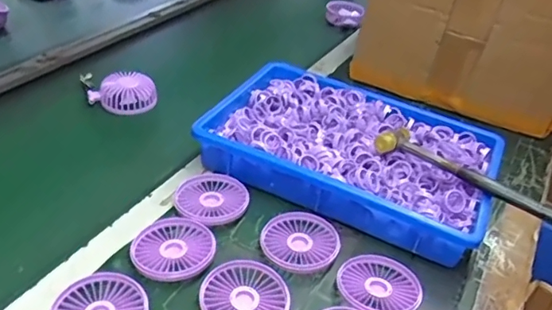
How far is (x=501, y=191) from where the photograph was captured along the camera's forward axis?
61.5cm

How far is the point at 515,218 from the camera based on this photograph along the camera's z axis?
2.251 feet

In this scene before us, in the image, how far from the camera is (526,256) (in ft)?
2.124

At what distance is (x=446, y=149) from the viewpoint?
2.307 ft

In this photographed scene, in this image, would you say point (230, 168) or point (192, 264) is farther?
point (230, 168)

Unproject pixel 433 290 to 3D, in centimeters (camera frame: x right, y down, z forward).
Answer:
(17.4, 15.0, 58.2)

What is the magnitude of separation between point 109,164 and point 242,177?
38.9 centimetres

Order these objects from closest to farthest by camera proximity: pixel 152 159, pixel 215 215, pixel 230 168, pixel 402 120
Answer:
pixel 215 215 → pixel 230 168 → pixel 402 120 → pixel 152 159

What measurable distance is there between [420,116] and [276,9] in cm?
82.4

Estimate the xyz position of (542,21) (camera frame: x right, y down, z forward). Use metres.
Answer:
(0.390, -0.195, 0.773)

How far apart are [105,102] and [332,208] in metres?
0.408

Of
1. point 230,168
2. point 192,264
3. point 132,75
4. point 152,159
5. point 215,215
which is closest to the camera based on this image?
point 192,264

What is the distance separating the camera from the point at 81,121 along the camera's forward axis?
0.933m

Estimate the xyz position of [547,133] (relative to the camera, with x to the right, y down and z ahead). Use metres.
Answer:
(0.461, -0.037, 0.895)

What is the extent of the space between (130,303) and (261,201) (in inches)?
8.42

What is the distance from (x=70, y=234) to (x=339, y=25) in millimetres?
711

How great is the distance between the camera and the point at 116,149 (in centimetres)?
96.5

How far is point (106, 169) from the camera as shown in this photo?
3.152ft

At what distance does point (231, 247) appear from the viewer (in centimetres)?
59.4

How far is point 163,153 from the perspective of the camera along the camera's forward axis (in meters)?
1.009

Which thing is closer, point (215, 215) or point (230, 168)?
point (215, 215)

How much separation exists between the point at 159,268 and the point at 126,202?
18.37 inches

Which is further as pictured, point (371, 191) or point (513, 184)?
point (513, 184)
